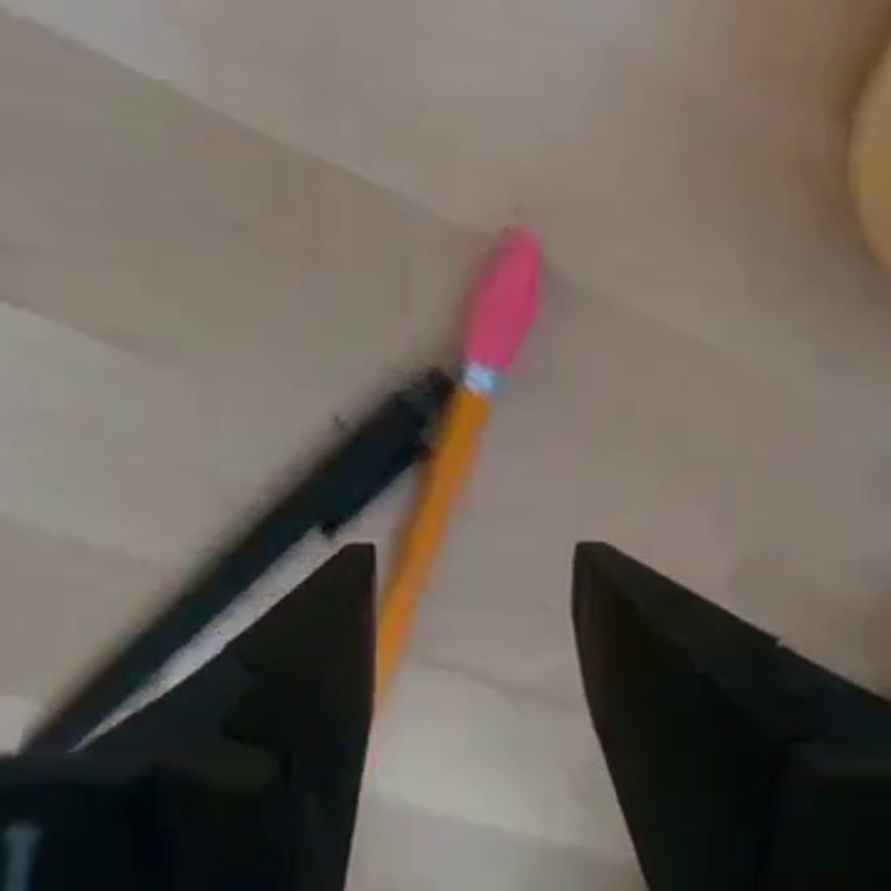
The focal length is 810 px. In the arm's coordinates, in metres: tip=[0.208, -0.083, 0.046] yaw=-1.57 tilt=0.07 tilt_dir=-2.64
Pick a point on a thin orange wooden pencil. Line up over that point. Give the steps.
Thin orange wooden pencil: at (508, 288)
Spot straight below the gripper: (463, 418)
Error right in the image ≈ 0.008 m
Error up in the image ≈ 0.026 m
Image right, in the arm's axes = (cos(yaw), sin(yaw)) = (cos(-1.57), sin(-1.57)) = (0.001, -1.000)
Image up, in the arm's axes = (-sin(yaw), cos(yaw)) = (1.000, 0.001)
Move = error right × image right + error up × image up = 0.008 × (0.001, -1.000) + 0.026 × (1.000, 0.001) = (0.026, -0.008) m
Goal = tip + move = (0.208, -0.083) + (0.026, -0.008) = (0.234, -0.091) m
Distance to move = √(0.026² + (-0.008)²) = 0.027 m
Lined up before the move (within 0.02 m)? 0.027 ≥ 0.02, so no
